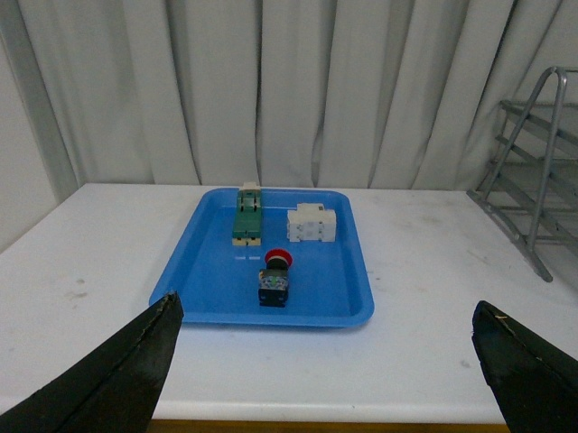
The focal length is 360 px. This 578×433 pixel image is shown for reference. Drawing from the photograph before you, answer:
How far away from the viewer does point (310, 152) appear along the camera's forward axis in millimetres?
701

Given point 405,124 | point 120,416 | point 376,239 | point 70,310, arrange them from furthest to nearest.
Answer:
point 405,124 > point 376,239 > point 70,310 > point 120,416

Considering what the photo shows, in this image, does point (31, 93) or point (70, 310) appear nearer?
point (70, 310)

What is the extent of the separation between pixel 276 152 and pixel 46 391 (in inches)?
25.95

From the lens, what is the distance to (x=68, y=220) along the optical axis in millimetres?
646

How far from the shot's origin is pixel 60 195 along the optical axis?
701 mm

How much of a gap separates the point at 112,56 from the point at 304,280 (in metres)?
0.494

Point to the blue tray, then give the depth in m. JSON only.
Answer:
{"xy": [207, 298], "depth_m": 0.475}

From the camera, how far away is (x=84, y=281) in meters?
0.501

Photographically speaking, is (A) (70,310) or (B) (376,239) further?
(B) (376,239)

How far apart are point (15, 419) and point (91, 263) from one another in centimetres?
54.1

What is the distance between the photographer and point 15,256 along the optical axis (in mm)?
553

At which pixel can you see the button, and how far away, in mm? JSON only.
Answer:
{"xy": [274, 280], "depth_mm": 461}

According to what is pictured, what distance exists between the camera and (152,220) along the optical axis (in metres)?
0.644

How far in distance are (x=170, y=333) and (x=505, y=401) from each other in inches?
3.31

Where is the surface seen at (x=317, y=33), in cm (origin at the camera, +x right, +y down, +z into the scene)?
(4.7, -30.5, 58.1)

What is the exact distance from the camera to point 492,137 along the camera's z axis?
67.6 cm

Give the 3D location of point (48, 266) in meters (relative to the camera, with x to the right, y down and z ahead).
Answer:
(-0.357, 0.067, 0.531)

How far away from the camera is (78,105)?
2.150 ft
